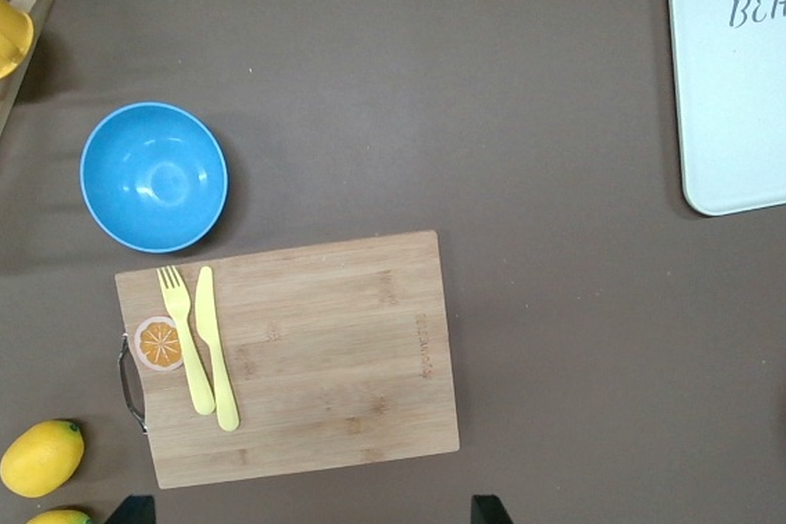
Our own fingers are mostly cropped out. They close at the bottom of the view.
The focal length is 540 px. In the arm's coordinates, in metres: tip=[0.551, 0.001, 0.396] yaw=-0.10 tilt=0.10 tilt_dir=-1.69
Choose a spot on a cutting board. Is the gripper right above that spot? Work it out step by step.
Cutting board: at (336, 329)
Where the gripper would land: (338, 294)
Offset right in the picture ≈ -0.003 m
Offset up in the picture ≈ -0.036 m
Picture right, in the arm's axes = (cos(yaw), sin(yaw)) = (cos(-0.10), sin(-0.10)) = (0.995, -0.100)
Picture up, in the arm's axes = (-sin(yaw), cos(yaw)) = (0.100, 0.995)
Move = offset right · picture right + offset up · picture up = -0.003 · (0.995, -0.100) + (-0.036) · (0.100, 0.995) = (-0.007, -0.036) m
New position = tip + move = (0.551, 0.001) + (-0.007, -0.036) = (0.544, -0.035) m
Distance to move = √((-0.007)² + (-0.036)²) = 0.037 m
Lined up (within 0.02 m)? 0.037 ≥ 0.02, so no
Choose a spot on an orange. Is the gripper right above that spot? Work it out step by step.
Orange: at (158, 347)
Where the gripper would land: (338, 294)
Offset right in the picture ≈ -0.186 m
Offset up in the picture ≈ -0.051 m
Picture right, in the arm's axes = (cos(yaw), sin(yaw)) = (cos(-0.10), sin(-0.10)) = (0.995, -0.100)
Picture up, in the arm's axes = (-sin(yaw), cos(yaw)) = (0.100, 0.995)
Move = offset right · picture right + offset up · picture up = -0.186 · (0.995, -0.100) + (-0.051) · (0.100, 0.995) = (-0.190, -0.032) m
New position = tip + move = (0.551, 0.001) + (-0.190, -0.032) = (0.361, -0.031) m
Distance to move = √((-0.190)² + (-0.032)²) = 0.193 m
Lined up (within 0.02 m)? 0.193 ≥ 0.02, so no
